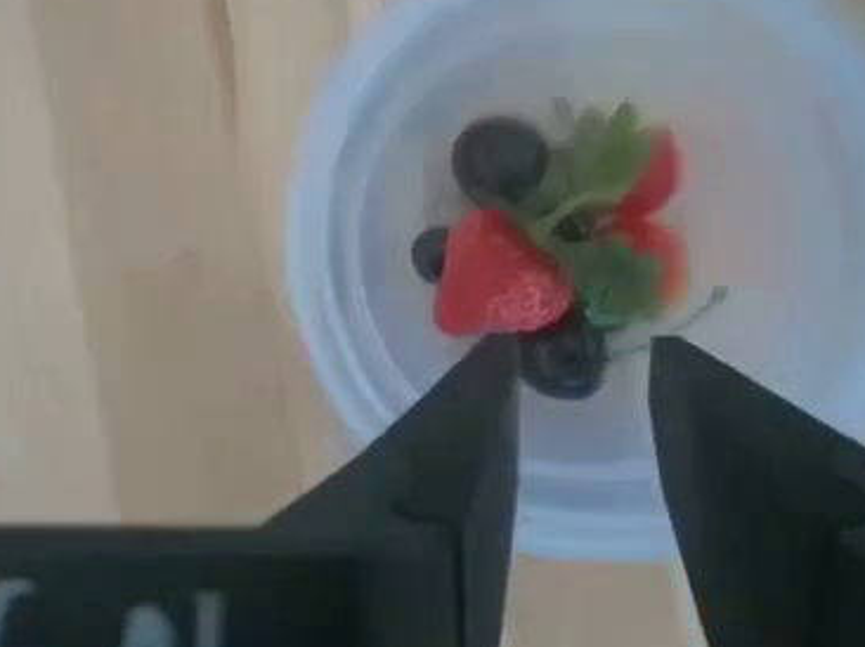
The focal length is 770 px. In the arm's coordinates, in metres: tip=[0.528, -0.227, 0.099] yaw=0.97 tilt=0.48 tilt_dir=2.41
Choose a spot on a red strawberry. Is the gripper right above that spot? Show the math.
Red strawberry: at (506, 291)
Going straight down, the gripper lands at: (508, 362)
Offset right in the picture ≈ -0.004 m
Offset up in the picture ≈ 0.017 m
Picture right, in the arm's axes = (cos(yaw), sin(yaw)) = (cos(0.97), sin(0.97)) = (0.565, 0.825)
Picture up, in the arm's axes = (-sin(yaw), cos(yaw)) = (-0.825, 0.565)
Move = offset right · picture right + offset up · picture up = -0.004 · (0.565, 0.825) + 0.017 · (-0.825, 0.565) = (-0.016, 0.006) m
Target = tip + move = (0.528, -0.227) + (-0.016, 0.006) = (0.512, -0.221) m
Distance to move = √((-0.016)² + 0.006²) = 0.017 m
Lined up (within 0.02 m)? 0.017 < 0.02, so yes
